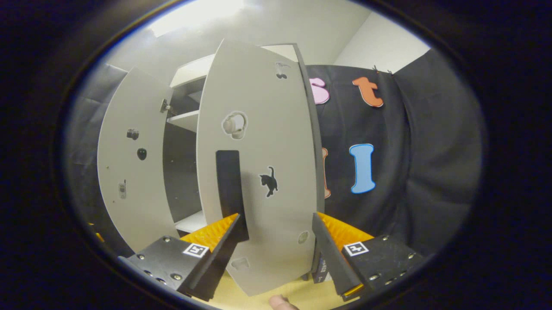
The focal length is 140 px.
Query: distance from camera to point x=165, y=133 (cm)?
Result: Approximately 38.5 centimetres
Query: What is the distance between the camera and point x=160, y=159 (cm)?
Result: Approximately 34.1 centimetres
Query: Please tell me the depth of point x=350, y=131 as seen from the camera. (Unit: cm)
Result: Approximately 70.9 centimetres
